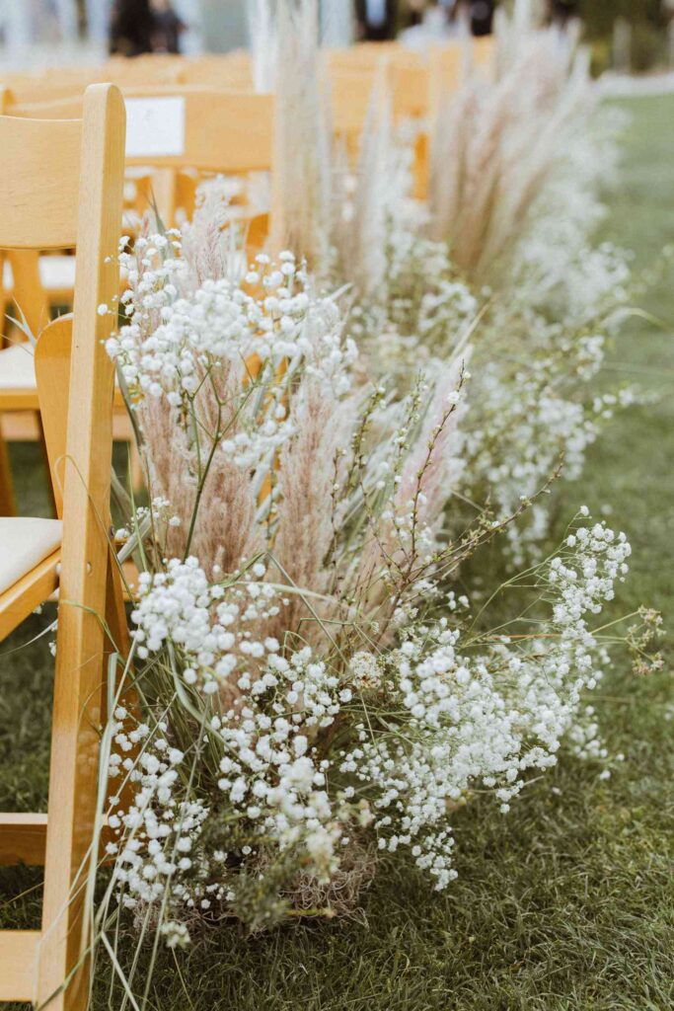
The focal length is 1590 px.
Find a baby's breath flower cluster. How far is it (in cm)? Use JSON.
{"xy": [335, 733], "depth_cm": 147.2}
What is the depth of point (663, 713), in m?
1.761
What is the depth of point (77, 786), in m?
1.360
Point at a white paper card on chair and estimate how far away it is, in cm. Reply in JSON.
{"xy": [155, 126], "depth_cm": 200.2}
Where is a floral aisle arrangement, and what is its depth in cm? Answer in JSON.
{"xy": [313, 608], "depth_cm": 144.8}
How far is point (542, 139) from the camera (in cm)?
240.4
